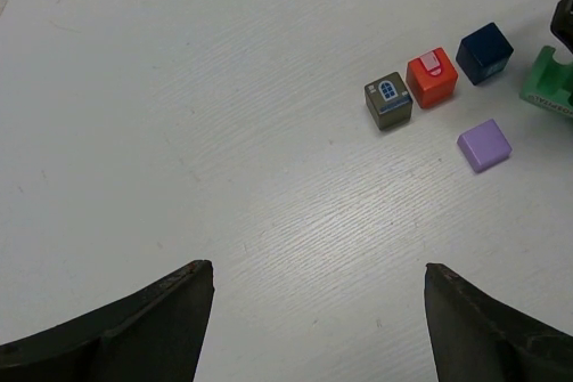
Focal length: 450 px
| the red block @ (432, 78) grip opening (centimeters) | 3.5 |
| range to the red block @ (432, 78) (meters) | 0.344 |
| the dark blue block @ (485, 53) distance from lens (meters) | 0.343 |
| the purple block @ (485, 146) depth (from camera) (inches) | 13.5 |
